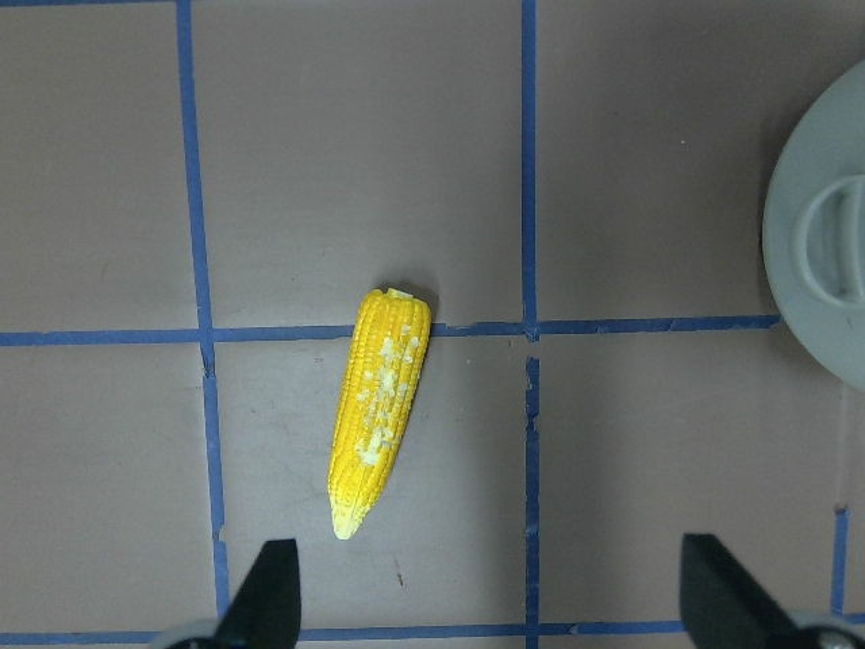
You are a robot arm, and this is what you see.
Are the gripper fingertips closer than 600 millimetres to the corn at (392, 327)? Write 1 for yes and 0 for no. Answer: 1
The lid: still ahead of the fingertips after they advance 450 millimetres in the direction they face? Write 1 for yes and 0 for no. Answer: 0
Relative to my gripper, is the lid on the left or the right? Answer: right
